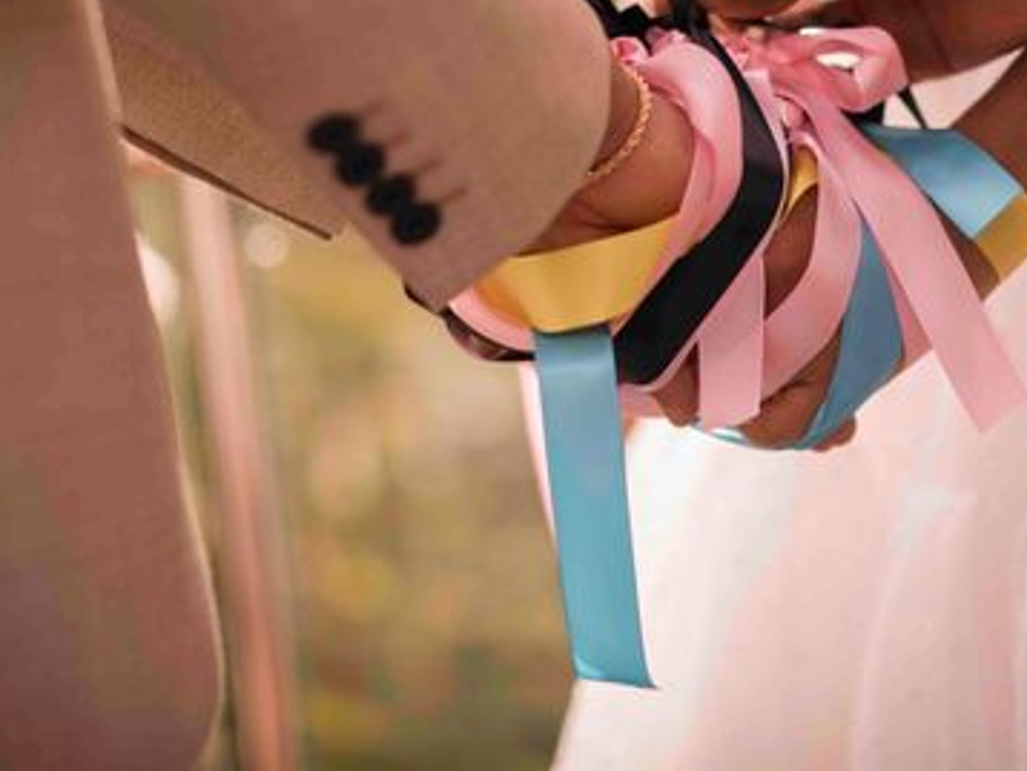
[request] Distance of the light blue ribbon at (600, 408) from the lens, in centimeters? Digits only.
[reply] 77.8
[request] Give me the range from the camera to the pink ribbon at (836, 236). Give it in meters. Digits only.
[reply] 0.816
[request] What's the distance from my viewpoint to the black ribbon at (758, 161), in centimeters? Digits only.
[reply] 79.5
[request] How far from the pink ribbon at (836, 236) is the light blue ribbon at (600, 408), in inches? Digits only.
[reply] 3.7
